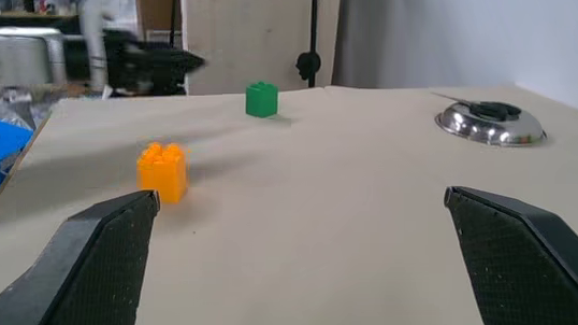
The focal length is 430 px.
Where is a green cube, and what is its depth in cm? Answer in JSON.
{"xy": [261, 95], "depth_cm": 58.7}
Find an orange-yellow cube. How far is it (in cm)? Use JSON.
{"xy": [163, 167], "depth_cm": 35.0}
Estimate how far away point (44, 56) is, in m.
0.391
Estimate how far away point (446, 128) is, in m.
0.591
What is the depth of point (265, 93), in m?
0.587
